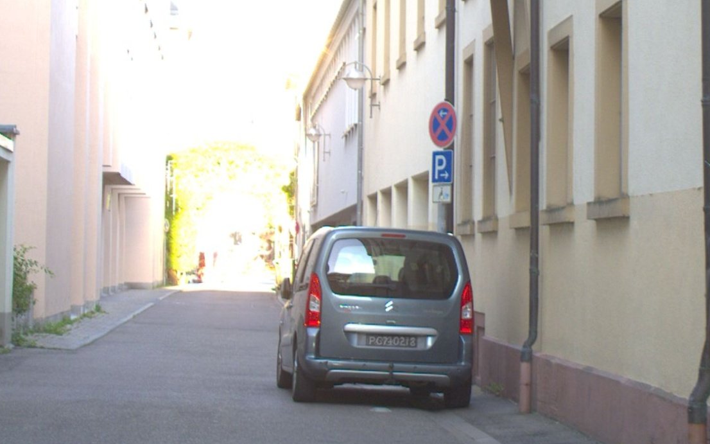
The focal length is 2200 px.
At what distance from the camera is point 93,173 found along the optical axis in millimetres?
43063

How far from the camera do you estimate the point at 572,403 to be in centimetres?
1935

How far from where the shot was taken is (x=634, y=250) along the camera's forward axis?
16.4 m

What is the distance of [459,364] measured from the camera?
21.7 metres

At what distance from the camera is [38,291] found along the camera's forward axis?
32921 millimetres

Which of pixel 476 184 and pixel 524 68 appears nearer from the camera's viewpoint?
pixel 524 68

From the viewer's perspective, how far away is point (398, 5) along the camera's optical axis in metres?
43.4

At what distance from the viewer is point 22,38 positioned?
3768 centimetres

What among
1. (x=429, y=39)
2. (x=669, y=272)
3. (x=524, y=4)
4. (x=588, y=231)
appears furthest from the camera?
(x=429, y=39)

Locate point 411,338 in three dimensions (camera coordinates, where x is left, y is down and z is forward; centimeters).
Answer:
(-56, 113, 2153)

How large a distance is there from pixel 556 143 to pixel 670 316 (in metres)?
5.82

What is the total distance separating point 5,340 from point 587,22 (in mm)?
12837

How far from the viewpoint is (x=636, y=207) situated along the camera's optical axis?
1718 cm

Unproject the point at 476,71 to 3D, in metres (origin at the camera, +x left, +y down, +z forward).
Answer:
(-1.60, -1.96, 28.83)

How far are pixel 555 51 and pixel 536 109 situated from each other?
7.54 ft

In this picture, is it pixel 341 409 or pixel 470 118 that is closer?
pixel 341 409

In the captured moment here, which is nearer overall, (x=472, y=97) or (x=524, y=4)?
(x=524, y=4)

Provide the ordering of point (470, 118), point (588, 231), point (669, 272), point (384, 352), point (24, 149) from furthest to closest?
1. point (24, 149)
2. point (470, 118)
3. point (384, 352)
4. point (588, 231)
5. point (669, 272)

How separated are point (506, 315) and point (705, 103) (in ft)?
36.8

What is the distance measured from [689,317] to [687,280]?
24 centimetres

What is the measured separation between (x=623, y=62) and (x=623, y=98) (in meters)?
0.29

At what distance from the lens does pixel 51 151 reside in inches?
1483

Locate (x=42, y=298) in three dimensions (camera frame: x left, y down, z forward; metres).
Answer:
(4.70, 1.14, 33.07)
